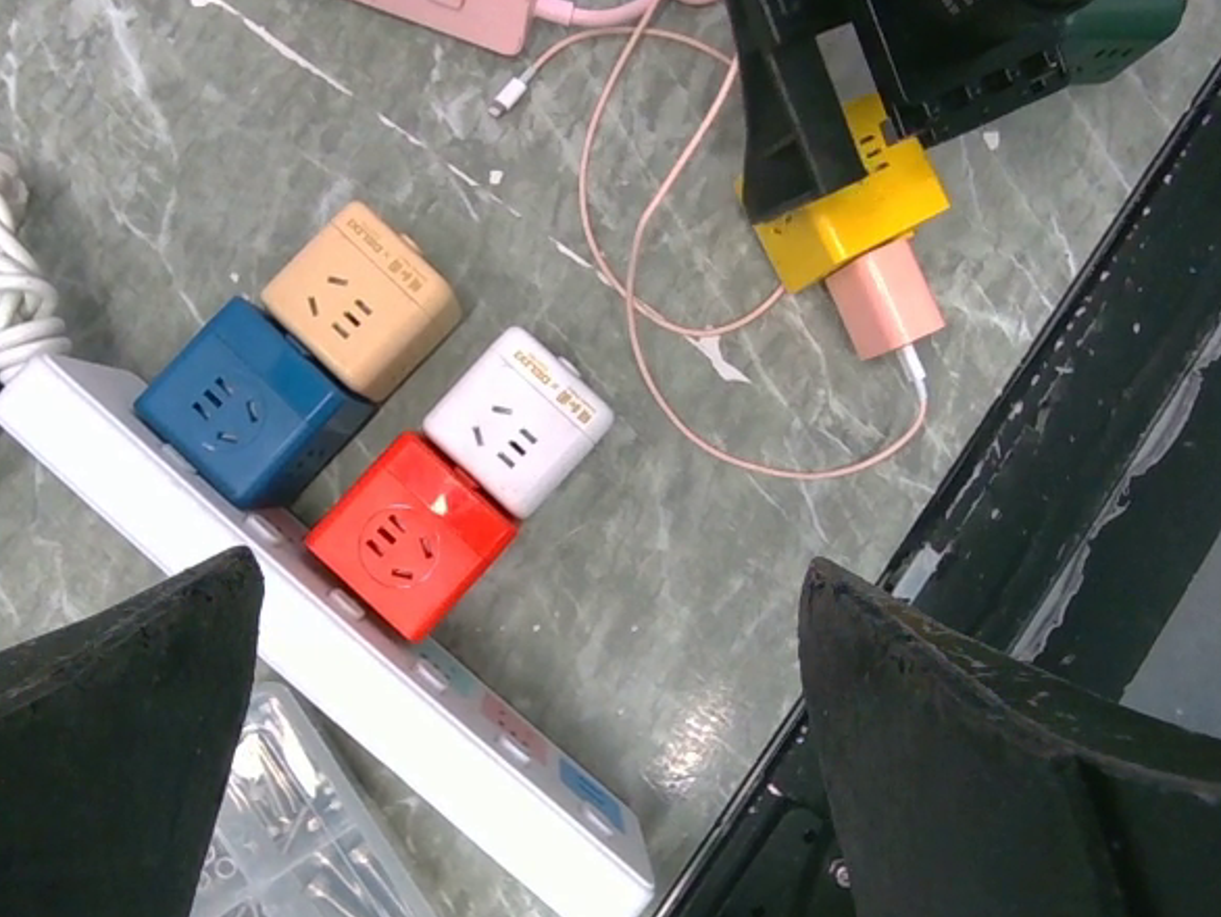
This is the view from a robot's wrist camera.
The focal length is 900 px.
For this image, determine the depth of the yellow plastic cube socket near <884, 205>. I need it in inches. 14.5 in
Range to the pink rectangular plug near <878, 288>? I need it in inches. 14.9 in
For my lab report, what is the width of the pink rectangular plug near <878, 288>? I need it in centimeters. 3.9 cm
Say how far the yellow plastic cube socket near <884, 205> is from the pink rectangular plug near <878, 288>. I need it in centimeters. 3.4 cm
